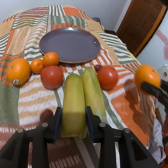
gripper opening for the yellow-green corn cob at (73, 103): 3.2 cm
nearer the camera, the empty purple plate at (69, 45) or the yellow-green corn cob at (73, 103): the yellow-green corn cob
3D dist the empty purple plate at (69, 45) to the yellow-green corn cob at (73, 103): 20.2 cm
